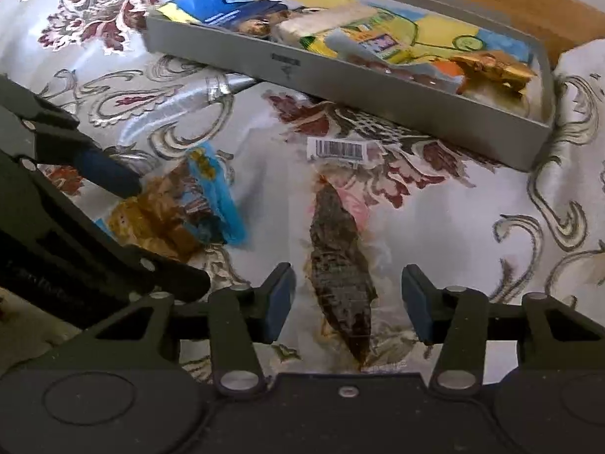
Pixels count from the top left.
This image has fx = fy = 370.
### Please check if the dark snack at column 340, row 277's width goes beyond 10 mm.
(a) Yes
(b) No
(a) Yes

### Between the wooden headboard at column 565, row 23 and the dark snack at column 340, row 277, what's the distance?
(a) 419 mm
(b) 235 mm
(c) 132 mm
(a) 419 mm

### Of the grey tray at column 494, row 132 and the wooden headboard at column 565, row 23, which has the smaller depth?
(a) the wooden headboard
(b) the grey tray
(b) the grey tray

